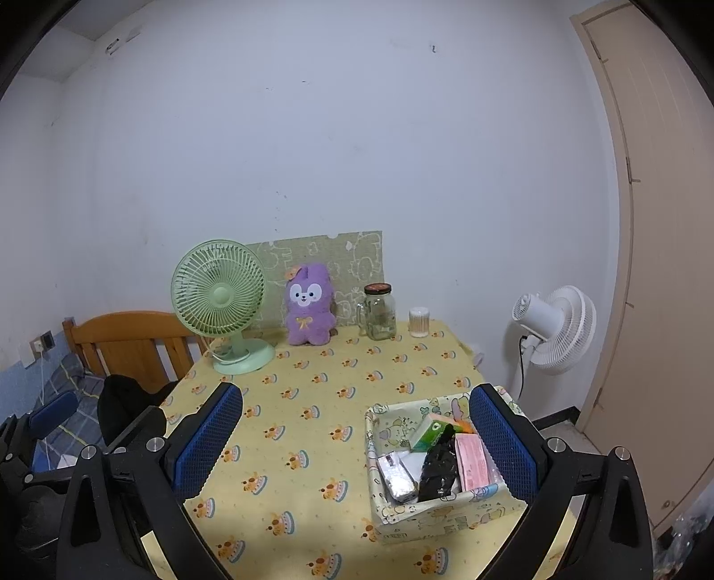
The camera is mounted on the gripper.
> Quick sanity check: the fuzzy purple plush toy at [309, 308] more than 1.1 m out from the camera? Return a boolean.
false
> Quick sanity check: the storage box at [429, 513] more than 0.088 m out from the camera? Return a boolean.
true
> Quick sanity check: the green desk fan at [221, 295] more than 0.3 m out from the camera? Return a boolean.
true
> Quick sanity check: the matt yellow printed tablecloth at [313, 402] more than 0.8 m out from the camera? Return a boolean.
false
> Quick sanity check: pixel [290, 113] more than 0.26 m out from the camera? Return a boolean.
true
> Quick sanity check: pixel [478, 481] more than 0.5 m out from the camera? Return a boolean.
false
